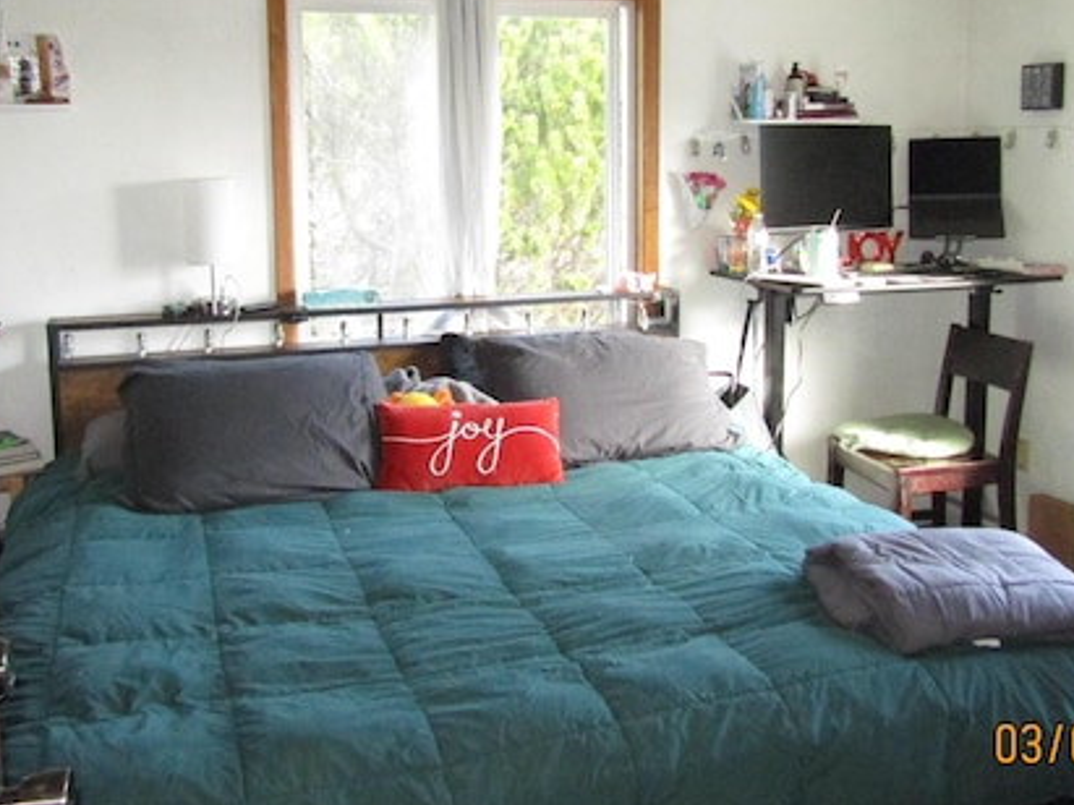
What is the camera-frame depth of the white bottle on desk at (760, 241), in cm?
402.3
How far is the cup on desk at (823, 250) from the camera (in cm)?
384.4
